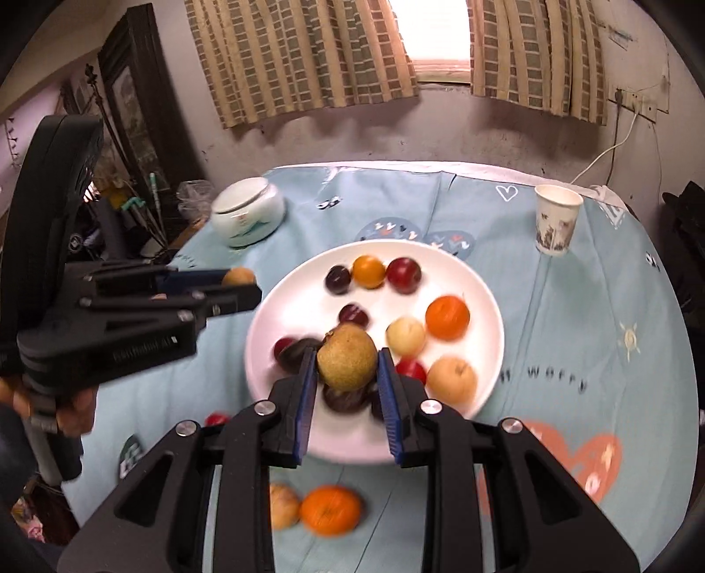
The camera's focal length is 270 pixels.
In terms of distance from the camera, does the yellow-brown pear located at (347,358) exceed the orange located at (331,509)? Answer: no
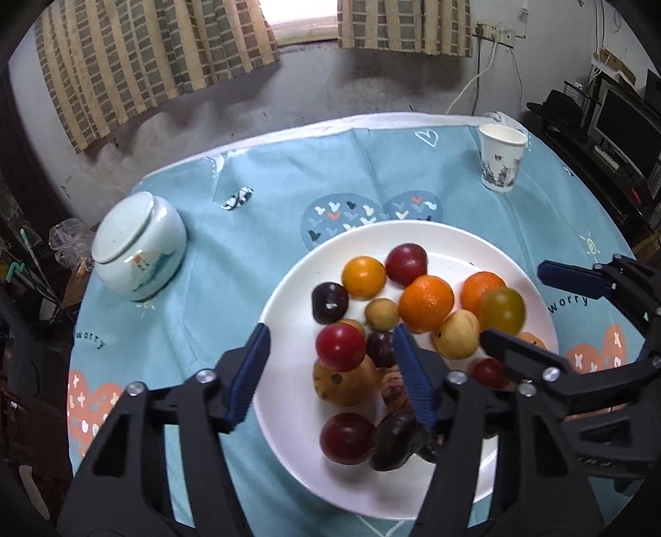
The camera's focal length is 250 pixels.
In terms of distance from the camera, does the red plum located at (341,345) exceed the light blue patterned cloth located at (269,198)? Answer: no
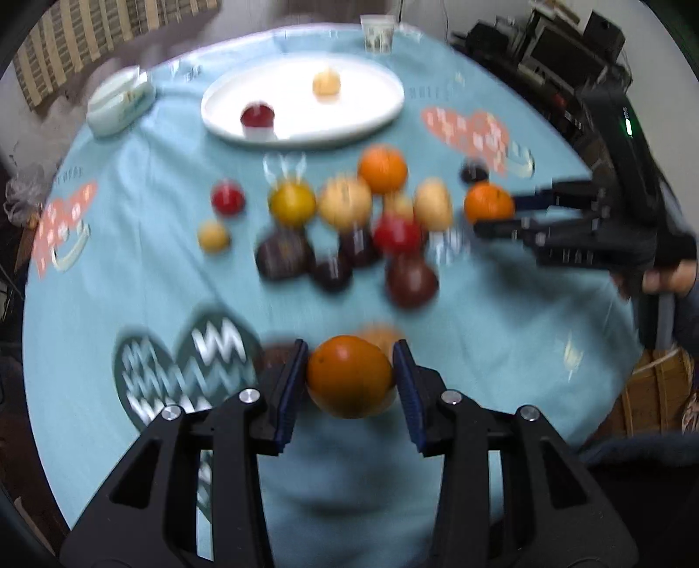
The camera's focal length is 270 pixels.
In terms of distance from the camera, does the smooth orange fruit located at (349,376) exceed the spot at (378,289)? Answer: no
